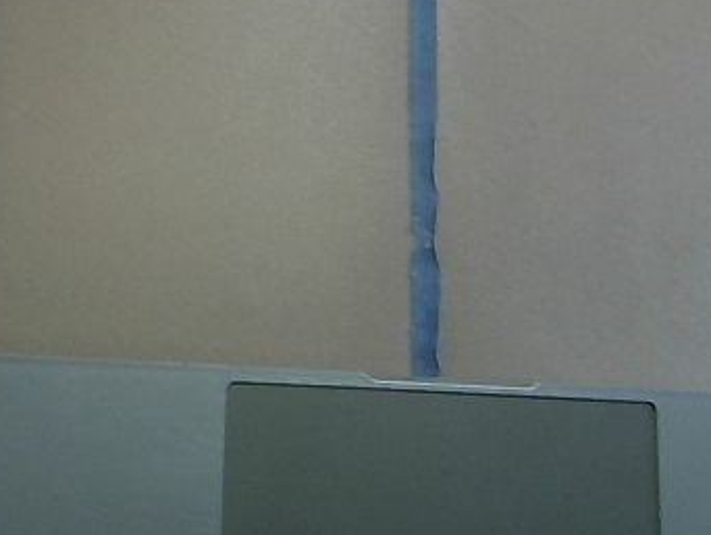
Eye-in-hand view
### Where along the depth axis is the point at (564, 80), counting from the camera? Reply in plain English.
I'd say 0.331 m.

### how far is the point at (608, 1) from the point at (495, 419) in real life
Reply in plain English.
~0.151 m

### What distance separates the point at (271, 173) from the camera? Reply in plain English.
0.289 m.

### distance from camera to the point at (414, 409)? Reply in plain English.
It's roughly 0.284 m from the lens.

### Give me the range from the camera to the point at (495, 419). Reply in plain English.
Its depth is about 0.292 m.

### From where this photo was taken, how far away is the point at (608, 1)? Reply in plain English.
The camera is 0.342 m from the point at (608, 1).

